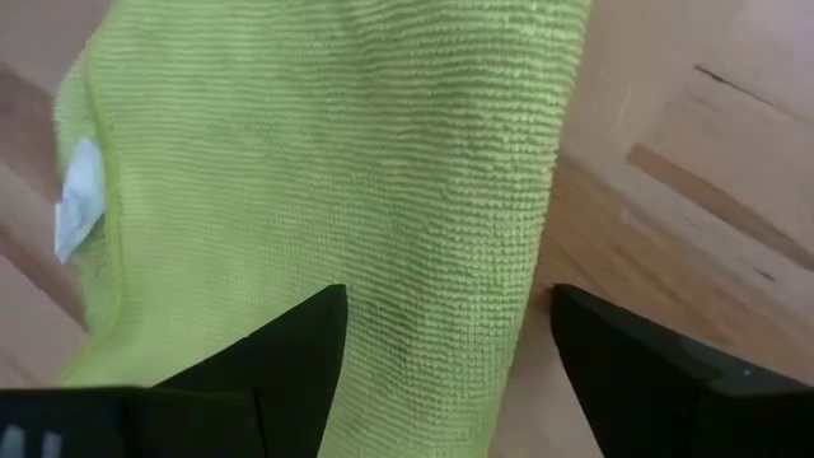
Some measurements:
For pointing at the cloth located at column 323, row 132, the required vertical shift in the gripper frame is up.
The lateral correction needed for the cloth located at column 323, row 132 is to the left.
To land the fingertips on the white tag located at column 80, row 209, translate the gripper 137 mm left, 9 mm up and 51 mm forward.
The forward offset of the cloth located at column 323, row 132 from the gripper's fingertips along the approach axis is 21 mm.
